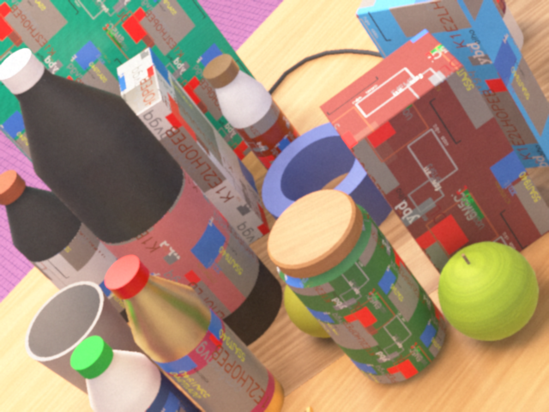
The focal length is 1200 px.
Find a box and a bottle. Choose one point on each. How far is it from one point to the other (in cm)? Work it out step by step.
Box: at (437, 153), depth ~ 84.8 cm
Bottle: at (250, 110), depth ~ 106.8 cm
Offset across the image ~ 14.6 cm
Depth offset = 106.8 - 84.8 = 22.0 cm
Straight-line distance = sqrt(offset across the image**2 + depth offset**2) = sqrt(14.6**2 + 22.0**2) = 26.4 cm
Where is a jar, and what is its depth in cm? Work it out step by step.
Location: (357, 286)
Edges: (291, 206), (426, 366)
Size in the image = sqrt((426 - 291)**2 + (366 - 206)**2) = 209 px
True size ~ 15.7 cm
Distance = focal length * true size / size in the image = 1200 * 15.7 / 209 = 90.1 cm
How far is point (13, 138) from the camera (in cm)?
106.6
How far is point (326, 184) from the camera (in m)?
1.104
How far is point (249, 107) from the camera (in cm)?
106.8
